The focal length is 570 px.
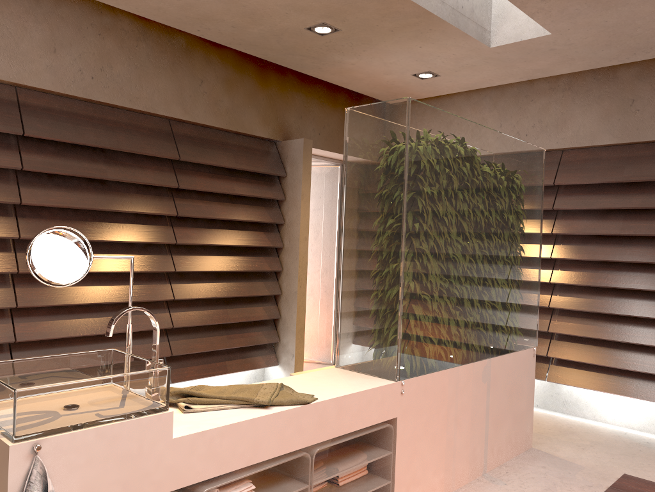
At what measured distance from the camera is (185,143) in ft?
12.9

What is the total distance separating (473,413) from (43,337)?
240 centimetres

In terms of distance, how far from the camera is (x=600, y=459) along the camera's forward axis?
329cm

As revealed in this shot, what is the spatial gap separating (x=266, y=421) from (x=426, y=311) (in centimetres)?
98

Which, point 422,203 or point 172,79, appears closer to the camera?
point 422,203

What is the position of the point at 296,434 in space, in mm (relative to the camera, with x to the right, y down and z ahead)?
(-108, 653, 1966)

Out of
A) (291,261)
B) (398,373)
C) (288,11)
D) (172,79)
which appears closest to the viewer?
(398,373)

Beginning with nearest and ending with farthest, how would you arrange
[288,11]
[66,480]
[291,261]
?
[66,480] < [288,11] < [291,261]

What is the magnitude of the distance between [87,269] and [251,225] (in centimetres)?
267

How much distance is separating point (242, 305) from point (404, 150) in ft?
7.66

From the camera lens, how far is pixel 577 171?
4305 mm

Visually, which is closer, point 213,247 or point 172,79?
point 172,79

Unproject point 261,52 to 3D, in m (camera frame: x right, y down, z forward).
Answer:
(-0.46, -1.35, 3.97)

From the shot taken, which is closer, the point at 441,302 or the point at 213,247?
the point at 441,302

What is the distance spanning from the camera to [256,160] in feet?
14.3

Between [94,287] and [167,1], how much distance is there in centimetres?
173

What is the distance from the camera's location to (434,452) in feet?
8.62

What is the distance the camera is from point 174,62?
152 inches

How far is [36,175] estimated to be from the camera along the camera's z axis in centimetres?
325

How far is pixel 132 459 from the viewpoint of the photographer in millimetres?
1518

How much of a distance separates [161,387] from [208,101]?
9.52ft

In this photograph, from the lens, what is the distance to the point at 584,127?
169 inches

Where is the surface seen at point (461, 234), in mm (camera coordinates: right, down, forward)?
(648, -57, 2742)
